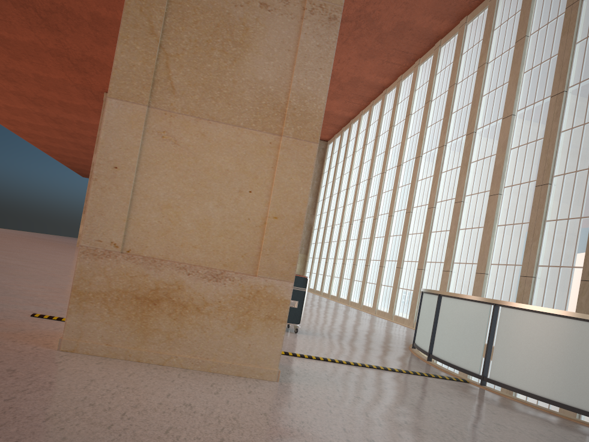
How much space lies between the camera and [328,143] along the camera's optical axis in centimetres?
6329

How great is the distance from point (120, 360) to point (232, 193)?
2.79 metres

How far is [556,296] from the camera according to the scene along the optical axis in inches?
718

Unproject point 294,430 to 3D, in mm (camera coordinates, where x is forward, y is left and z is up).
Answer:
(5348, 0, -2165)

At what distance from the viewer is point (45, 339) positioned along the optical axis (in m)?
7.66

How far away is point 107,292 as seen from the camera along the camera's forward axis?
725 cm

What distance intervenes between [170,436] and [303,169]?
173 inches

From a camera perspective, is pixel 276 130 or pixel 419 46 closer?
pixel 276 130

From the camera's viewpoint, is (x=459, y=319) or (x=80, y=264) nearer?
(x=80, y=264)

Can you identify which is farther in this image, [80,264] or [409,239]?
[409,239]

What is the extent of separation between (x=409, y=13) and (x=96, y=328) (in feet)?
96.1

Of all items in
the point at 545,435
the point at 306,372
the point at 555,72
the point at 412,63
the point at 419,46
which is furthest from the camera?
the point at 412,63

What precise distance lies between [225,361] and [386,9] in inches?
1128

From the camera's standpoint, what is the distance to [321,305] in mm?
28578

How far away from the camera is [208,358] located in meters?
7.42

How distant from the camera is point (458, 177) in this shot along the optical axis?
2771 cm

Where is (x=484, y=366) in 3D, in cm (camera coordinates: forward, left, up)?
(1050, -380, -290)

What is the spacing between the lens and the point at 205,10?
7.75m

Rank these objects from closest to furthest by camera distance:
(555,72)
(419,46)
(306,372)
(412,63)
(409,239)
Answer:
(306,372) → (555,72) → (409,239) → (419,46) → (412,63)

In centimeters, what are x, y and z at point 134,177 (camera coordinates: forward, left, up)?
(741, 222, 60)

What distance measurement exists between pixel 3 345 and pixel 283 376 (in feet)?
12.8

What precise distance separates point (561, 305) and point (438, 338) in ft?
25.4

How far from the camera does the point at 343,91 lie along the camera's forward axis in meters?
46.1
